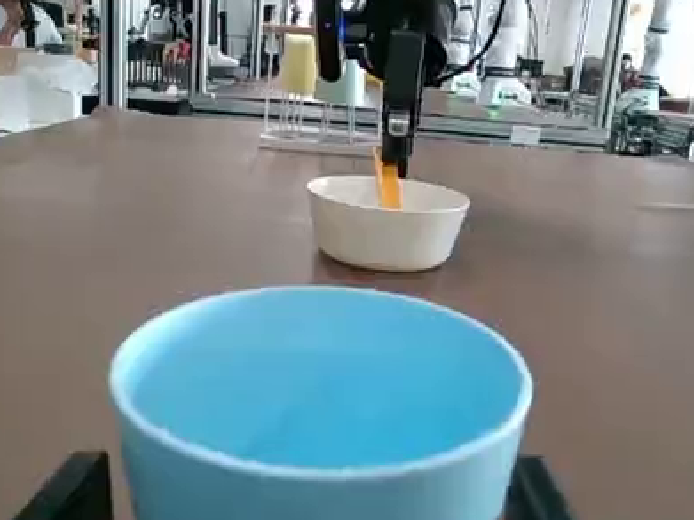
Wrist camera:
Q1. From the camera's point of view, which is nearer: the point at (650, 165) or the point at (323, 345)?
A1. The point at (323, 345)

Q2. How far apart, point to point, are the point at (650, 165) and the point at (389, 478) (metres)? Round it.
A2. 1.21 meters

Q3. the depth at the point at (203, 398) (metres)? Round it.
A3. 0.15 meters

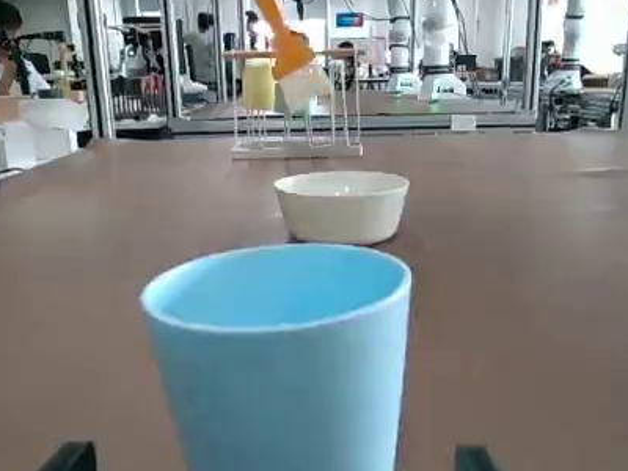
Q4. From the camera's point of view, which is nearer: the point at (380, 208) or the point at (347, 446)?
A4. The point at (347, 446)

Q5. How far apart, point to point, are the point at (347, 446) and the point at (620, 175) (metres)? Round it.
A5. 0.77 meters

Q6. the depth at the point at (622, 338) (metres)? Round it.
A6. 0.33 meters

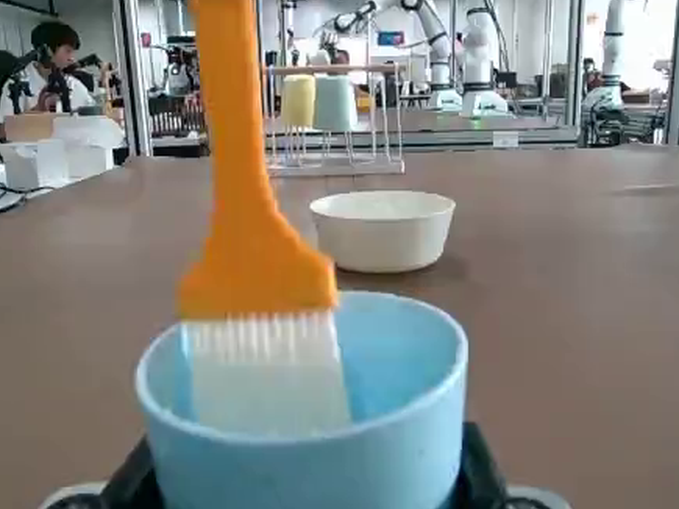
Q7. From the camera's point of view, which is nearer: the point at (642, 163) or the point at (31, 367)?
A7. The point at (31, 367)

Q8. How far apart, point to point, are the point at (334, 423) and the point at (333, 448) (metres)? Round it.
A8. 0.02 meters

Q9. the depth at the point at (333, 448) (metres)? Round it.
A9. 0.10 meters

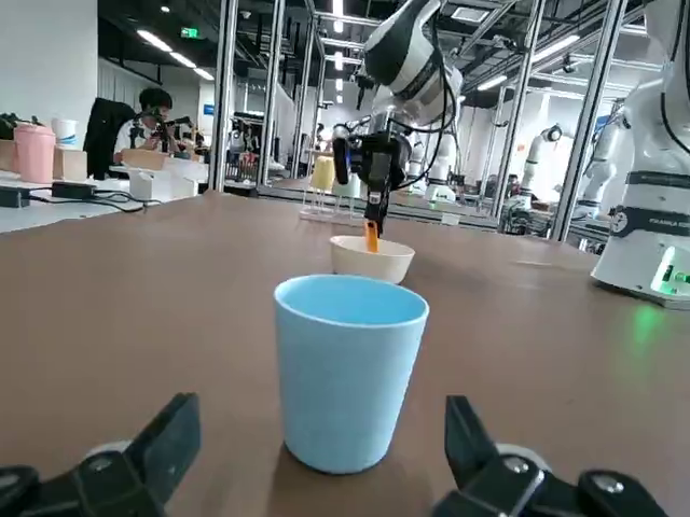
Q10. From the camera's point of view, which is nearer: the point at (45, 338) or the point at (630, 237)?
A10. The point at (45, 338)

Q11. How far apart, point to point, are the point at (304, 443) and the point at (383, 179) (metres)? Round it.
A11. 0.48 meters

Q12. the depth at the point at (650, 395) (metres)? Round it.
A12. 0.34 meters

